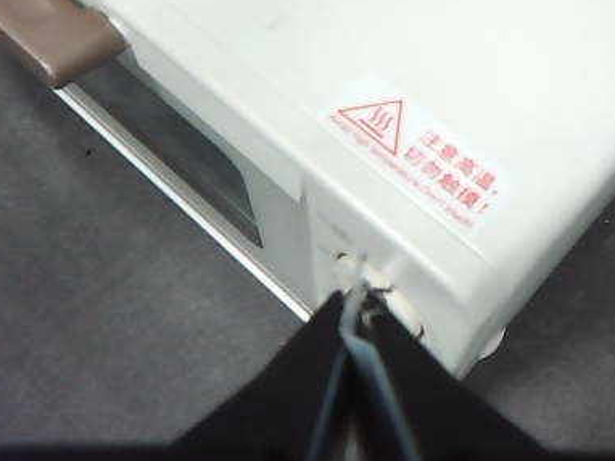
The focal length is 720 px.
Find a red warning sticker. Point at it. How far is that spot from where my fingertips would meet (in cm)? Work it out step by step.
Where the fingertips would meet: at (355, 308), depth ≈ 13.4 cm
Red warning sticker: at (456, 182), depth ≈ 18.9 cm
Forward = object depth - fingertip depth = 18.9 - 13.4 = 5.5 cm
Right of the fingertips ≈ 2.6 cm
Down from the fingertips ≈ -2.2 cm
Total distance = sqrt(forward^2 + right^2 + down^2) = sqrt(5.5^2 + 2.6^2 + (-2.2)^2) = 6.5 cm
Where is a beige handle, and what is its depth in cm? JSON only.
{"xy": [58, 37], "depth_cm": 22.0}
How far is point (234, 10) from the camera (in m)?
0.211
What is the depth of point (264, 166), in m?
0.220
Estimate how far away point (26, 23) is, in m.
0.223
